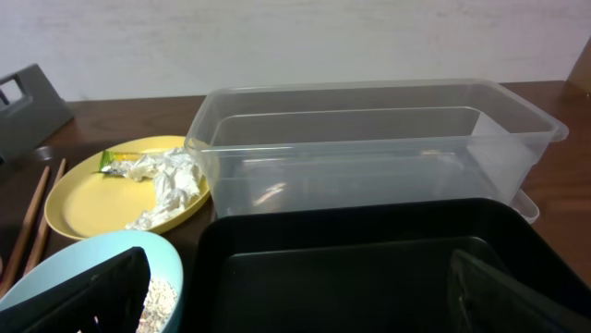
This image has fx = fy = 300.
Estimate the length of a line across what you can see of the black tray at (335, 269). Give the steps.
Physical size ≈ 26.1 cm
Edges: (191, 284), (558, 257)
Size in the image = √((558 − 191)² + (284 − 257)²) = 368 px
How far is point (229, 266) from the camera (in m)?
0.26
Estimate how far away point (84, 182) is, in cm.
36.3
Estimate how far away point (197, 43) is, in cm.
54.5
